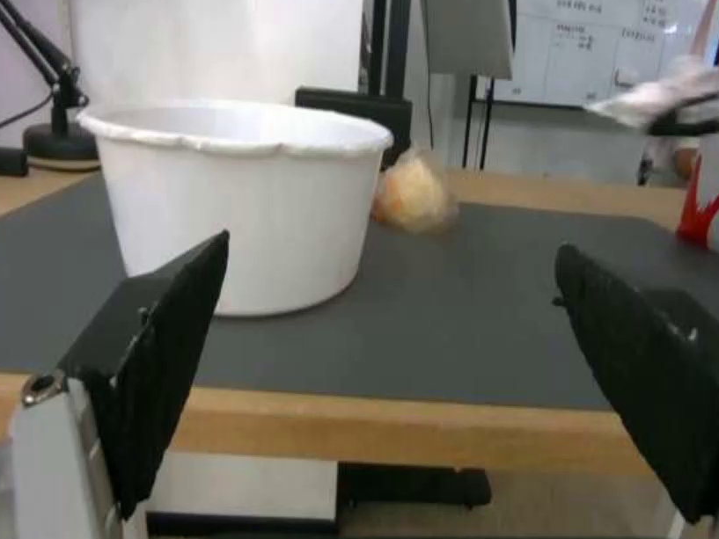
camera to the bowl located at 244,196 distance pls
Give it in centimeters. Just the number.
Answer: 26.5
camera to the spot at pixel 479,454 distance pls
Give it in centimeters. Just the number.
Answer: 25.7
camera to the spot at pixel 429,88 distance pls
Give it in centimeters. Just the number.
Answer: 278.6
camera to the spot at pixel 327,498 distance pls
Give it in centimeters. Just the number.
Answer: 110.8
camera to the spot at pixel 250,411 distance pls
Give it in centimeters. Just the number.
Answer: 24.5
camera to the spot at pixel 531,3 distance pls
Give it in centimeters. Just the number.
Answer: 259.9
